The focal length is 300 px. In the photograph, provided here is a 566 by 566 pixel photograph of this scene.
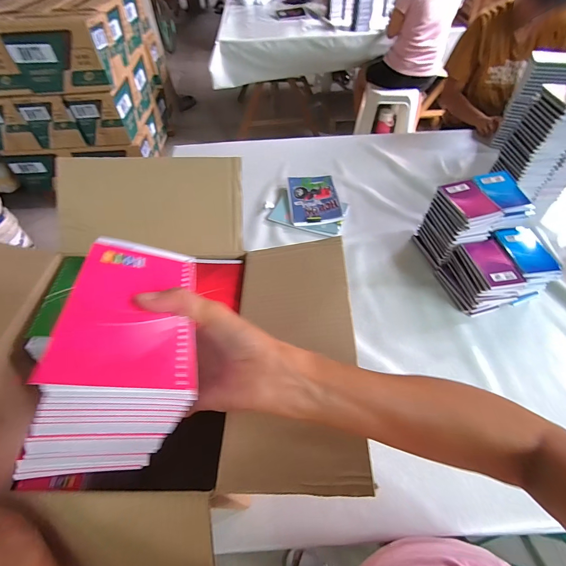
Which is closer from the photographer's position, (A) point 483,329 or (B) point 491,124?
(A) point 483,329

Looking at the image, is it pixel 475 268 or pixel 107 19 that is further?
pixel 107 19

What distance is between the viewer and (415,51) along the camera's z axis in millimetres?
2121

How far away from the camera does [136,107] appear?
2308 mm

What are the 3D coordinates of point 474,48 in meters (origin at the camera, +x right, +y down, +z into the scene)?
(0.825, -1.010, 1.313)

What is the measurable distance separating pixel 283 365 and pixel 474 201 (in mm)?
711

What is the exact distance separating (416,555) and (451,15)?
2.908m

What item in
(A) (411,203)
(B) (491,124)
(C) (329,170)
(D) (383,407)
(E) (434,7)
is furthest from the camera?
(E) (434,7)

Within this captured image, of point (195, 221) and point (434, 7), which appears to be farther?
point (434, 7)

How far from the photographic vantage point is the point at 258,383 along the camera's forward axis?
0.222m

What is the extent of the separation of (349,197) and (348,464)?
0.901 meters

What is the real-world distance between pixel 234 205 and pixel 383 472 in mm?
513

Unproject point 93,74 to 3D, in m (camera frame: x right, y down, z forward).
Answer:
(-1.159, -1.273, 1.864)

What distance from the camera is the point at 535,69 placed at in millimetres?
1038

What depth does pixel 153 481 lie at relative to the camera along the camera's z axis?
1.575 ft

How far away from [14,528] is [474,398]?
15.37 inches

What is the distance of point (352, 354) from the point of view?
326mm

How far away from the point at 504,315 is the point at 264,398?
0.756 m

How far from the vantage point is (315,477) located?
26.6 centimetres

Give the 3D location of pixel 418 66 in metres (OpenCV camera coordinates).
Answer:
(0.962, -1.532, 2.163)

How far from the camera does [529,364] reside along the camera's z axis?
665 mm

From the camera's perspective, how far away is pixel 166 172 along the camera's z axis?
1.565 ft

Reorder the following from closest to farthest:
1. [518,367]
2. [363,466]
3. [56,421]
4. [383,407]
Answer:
[56,421]
[383,407]
[363,466]
[518,367]
